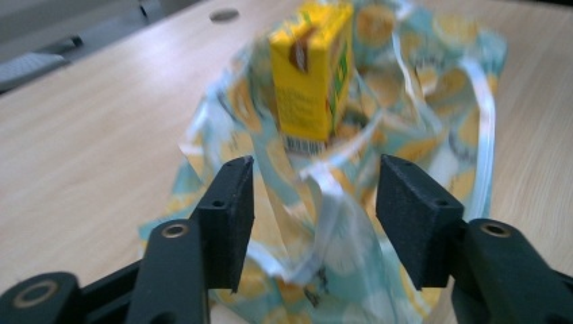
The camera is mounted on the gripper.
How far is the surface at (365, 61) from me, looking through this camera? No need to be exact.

12 inches

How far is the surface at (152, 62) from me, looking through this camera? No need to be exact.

16 inches

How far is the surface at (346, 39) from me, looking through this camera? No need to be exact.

9 inches

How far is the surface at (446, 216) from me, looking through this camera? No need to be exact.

3 inches

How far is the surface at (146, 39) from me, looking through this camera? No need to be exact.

18 inches

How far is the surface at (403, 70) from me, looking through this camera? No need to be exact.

10 inches

